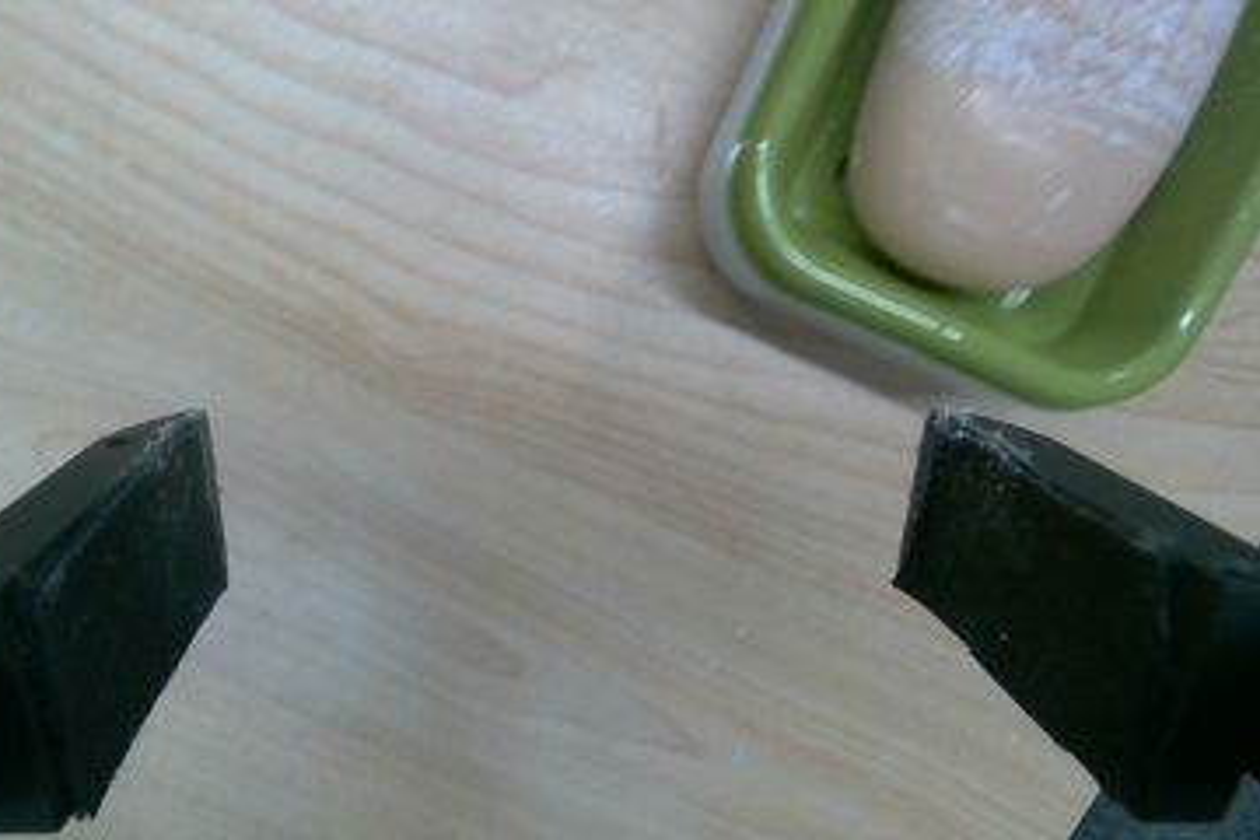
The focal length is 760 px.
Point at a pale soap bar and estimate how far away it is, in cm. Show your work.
Pixel: (1041, 134)
Endpoints: (855, 145), (1177, 145)
Size in the image = 1177 - 855 = 322 px
Real size ≈ 5.6 cm
Distance from the camera = focal length · real size / size in the image = 760 · 5.6 / 322 = 13.2 cm
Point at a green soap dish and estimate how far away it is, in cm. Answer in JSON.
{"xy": [967, 330], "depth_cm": 14.1}
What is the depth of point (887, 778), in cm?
19.3
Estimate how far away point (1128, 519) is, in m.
0.07
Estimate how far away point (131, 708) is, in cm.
7.2
